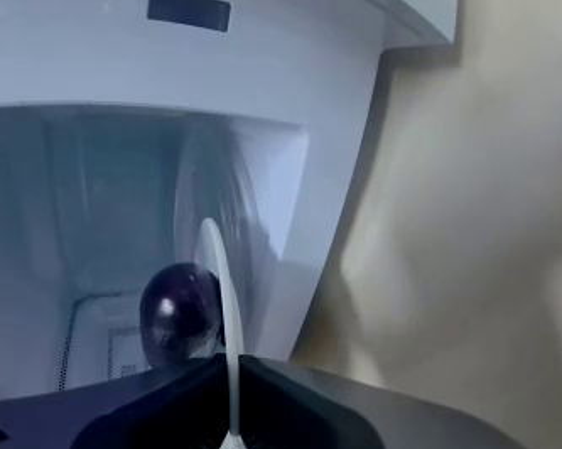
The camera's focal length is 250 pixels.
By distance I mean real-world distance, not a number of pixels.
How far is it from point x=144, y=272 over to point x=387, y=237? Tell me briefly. ~36.2 cm
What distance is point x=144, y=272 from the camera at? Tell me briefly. Looks like 36.1 cm.
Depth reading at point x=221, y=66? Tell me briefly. 7.3 cm from the camera.
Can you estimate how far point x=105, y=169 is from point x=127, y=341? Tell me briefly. 24.6 cm
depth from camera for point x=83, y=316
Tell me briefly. Somewhere near 28.3 cm.
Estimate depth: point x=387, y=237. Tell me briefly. Roughly 13.0 cm from the viewpoint.
